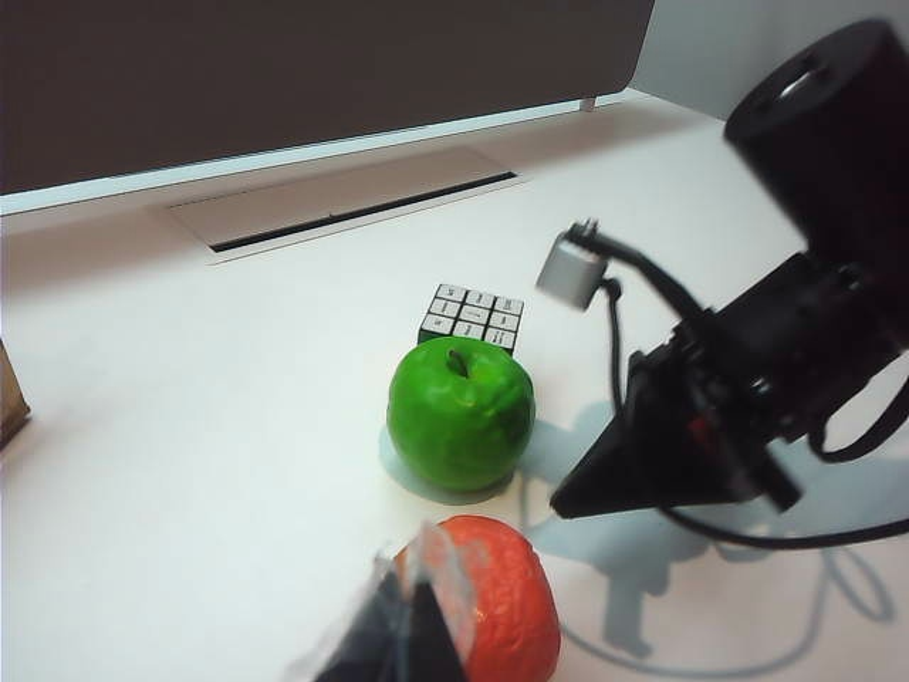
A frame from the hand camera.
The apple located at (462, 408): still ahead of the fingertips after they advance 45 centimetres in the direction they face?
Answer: No
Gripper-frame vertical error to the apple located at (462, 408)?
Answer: Down 10.2 centimetres
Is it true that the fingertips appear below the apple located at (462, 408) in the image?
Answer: Yes
